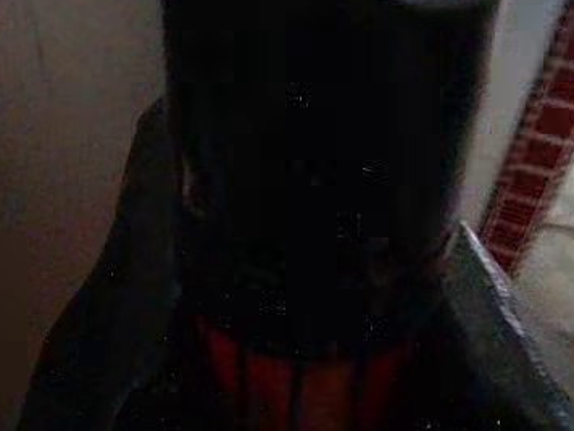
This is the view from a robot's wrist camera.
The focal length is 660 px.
Estimate how far from the lens the spot at [152, 246] is. Use centimeters. No need to be exact. Leave out the unit. 7
Estimate how far from the lens the spot at [424, 430] is. Use centimeters. No need to be exact. Leave out the unit. 7
Estimate how far from the lens the spot at [426, 330] is. Use centimeters. No need to be exact. Leave out the unit. 7
Estimate how far from the lens the spot at [187, 375] is. Use centimeters. No need to be exact. Leave out the unit. 6
